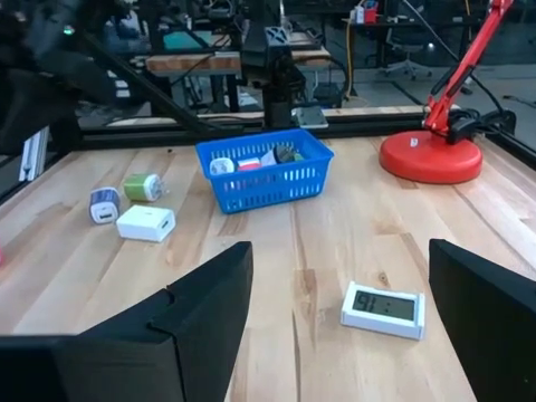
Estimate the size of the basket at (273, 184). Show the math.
Physical span ~ 14.2 cm
Edge pixels: (208, 179), (330, 159)
Apparent span = sqrt((330 - 208)**2 + (179 - 159)**2) = 124 px
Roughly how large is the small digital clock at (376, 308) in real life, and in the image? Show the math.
Physical span ~ 6.2 cm
Edge pixels: (342, 303), (424, 317)
Apparent span = sqrt((424 - 342)**2 + (317 - 303)**2) = 83 px
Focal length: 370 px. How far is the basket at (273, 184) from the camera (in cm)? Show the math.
Distance from the camera = focal length * physical span / apparent span = 370 * 14.2 / 124 = 42.4 cm
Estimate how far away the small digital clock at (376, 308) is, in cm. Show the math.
Distance from the camera = focal length * physical span / apparent span = 370 * 6.2 / 83 = 27.6 cm
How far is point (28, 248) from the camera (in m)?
0.378
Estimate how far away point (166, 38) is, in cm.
164.5
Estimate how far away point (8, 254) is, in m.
0.371
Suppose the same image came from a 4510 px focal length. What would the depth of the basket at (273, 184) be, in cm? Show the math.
Distance from the camera = focal length * physical span / apparent span = 4510 * 14.2 / 124 = 516.5 cm
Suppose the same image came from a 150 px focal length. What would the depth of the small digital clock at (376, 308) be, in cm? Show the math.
Distance from the camera = focal length * physical span / apparent span = 150 * 6.2 / 83 = 11.2 cm
